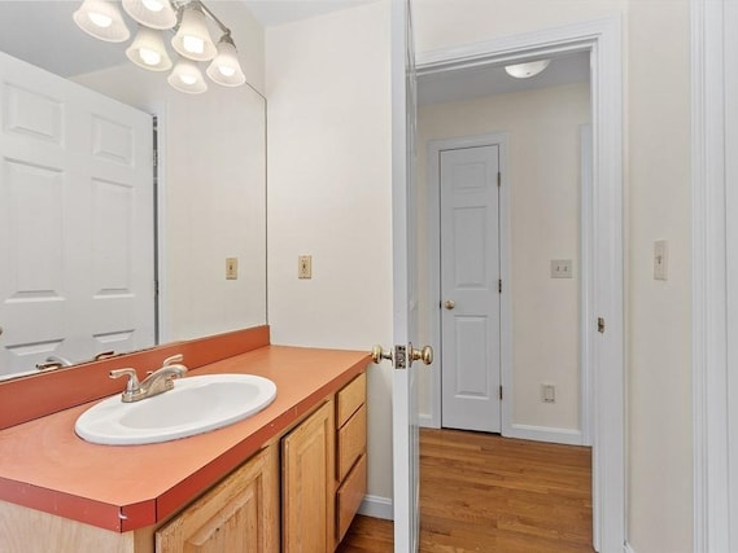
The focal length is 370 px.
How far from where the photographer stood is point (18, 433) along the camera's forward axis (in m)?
0.79

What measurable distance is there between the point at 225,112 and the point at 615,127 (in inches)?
61.2

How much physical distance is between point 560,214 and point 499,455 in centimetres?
156

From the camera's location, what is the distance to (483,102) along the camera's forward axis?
2538 mm

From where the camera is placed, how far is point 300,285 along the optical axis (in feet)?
5.92

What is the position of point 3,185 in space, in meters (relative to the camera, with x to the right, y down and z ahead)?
(-0.83, -0.21, 0.84)

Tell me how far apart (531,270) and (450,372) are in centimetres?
90

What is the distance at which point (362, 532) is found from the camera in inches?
61.9

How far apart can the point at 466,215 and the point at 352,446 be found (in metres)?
1.74

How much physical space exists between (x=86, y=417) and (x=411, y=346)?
775mm

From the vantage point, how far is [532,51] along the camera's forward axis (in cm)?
147

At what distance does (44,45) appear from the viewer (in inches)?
36.2

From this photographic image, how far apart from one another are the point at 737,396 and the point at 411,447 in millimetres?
802

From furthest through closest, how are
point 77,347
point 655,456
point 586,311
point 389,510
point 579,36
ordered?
point 586,311
point 389,510
point 579,36
point 655,456
point 77,347

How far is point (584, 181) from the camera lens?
2.30 meters

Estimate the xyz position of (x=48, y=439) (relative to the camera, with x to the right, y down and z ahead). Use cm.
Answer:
(-65, 33, 75)

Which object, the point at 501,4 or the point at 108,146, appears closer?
the point at 108,146

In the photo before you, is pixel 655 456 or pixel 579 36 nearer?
pixel 655 456

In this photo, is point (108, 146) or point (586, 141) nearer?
point (108, 146)

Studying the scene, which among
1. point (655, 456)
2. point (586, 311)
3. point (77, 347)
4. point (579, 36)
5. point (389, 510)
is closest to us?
point (77, 347)

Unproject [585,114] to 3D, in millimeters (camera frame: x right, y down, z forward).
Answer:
(1369, -1025, 2315)

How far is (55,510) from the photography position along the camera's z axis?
1.90ft

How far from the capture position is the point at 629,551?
4.40 ft
